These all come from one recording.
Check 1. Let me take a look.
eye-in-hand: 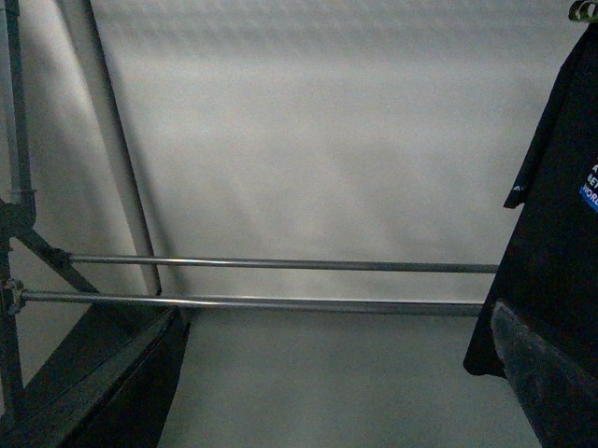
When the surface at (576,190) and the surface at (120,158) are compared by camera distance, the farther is the surface at (120,158).
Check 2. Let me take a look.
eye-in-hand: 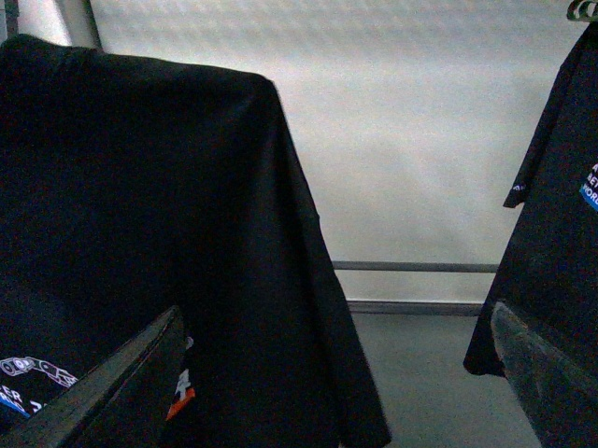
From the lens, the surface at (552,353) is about 0.08 m away.
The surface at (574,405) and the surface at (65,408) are 0.10 m apart.
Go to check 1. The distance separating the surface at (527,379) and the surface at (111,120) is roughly 1.41 m.
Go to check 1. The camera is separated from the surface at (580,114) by 0.57 m.
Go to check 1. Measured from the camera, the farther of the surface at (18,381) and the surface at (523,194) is the surface at (18,381).
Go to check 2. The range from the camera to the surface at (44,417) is 0.06 m.
